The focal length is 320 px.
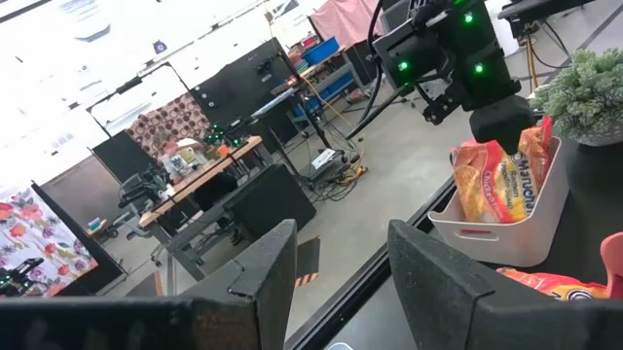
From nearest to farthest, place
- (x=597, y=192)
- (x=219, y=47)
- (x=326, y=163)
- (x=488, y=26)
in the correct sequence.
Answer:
1. (x=488, y=26)
2. (x=597, y=192)
3. (x=326, y=163)
4. (x=219, y=47)

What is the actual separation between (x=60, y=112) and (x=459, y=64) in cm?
491.9

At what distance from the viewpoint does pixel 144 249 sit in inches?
189.59

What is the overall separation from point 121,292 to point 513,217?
15.503 feet

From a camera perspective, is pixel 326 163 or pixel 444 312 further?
pixel 326 163

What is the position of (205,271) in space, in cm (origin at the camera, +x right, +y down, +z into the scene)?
(-105.7, 91.4, 306.3)

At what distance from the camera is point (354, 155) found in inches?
138.68

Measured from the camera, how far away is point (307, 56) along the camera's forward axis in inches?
185.49

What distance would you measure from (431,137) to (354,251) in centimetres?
143.3

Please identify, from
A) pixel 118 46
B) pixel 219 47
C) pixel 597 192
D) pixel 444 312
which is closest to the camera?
pixel 444 312

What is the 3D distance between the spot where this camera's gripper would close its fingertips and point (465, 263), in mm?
45

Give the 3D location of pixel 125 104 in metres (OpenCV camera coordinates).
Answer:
(-2.536, -0.987, 4.195)

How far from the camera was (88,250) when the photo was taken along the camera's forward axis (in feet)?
14.409

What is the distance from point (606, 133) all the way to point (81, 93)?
5024 mm

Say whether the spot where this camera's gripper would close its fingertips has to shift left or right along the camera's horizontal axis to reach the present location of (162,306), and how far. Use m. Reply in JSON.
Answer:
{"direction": "left", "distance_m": 0.027}

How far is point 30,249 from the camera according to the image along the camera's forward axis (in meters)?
4.089

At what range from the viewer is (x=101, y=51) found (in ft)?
13.345

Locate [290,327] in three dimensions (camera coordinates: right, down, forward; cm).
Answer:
(-14.2, 89.1, 187.6)

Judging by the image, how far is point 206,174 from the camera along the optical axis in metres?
2.717

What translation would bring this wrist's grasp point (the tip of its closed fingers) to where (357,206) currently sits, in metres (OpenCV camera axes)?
(0.350, 0.218, 2.514)

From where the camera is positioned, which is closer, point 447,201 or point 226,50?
point 447,201

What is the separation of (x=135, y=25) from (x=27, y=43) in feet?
3.943

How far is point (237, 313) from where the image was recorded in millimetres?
48

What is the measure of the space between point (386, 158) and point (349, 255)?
1.258 meters

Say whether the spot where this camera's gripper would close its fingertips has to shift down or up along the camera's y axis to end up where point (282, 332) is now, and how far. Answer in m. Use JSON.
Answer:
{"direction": "down", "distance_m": 0.022}

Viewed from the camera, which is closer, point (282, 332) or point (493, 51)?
point (282, 332)

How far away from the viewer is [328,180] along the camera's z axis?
3.395m
